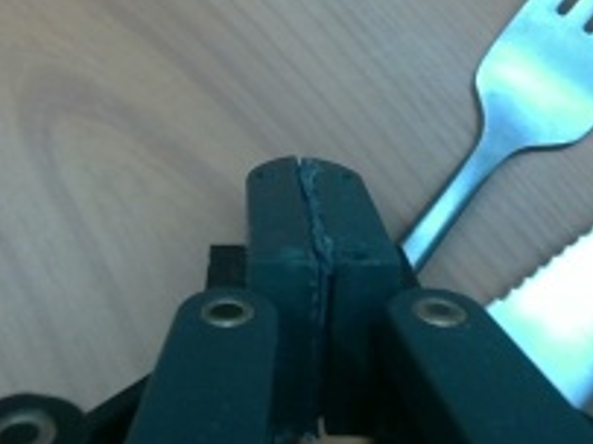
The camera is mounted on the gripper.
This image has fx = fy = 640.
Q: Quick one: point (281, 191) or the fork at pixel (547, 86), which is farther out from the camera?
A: The fork at pixel (547, 86)
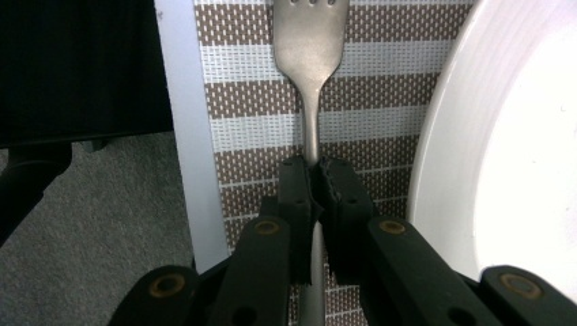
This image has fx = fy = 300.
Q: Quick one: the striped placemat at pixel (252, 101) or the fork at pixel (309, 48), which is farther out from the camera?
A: The striped placemat
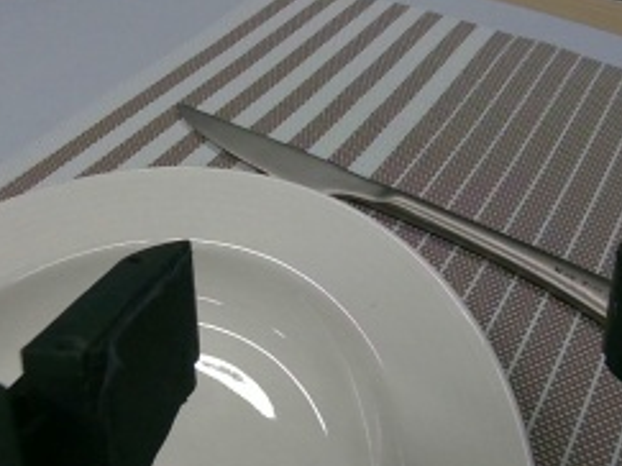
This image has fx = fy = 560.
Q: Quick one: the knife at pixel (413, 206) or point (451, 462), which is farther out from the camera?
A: The knife at pixel (413, 206)
